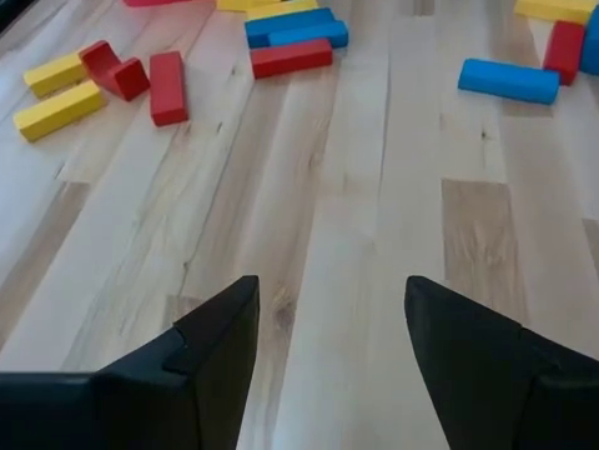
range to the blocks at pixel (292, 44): 38cm.
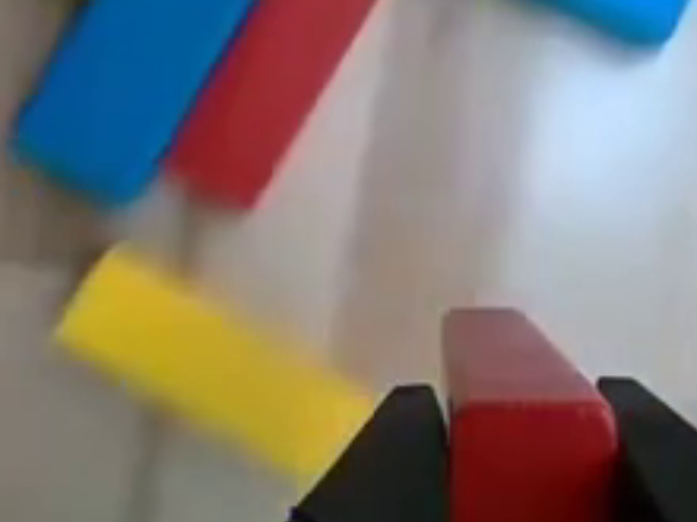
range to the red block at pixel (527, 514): 8cm.
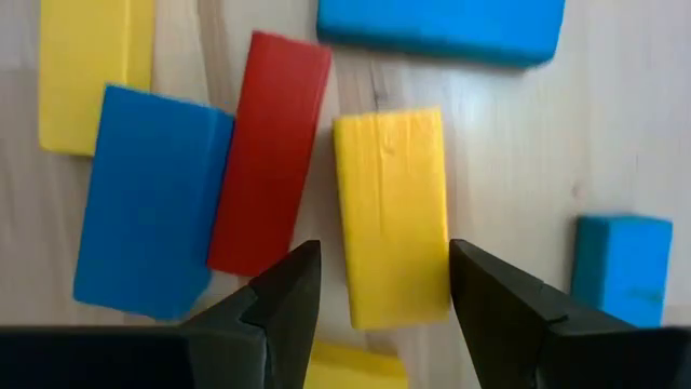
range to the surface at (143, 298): 10cm.
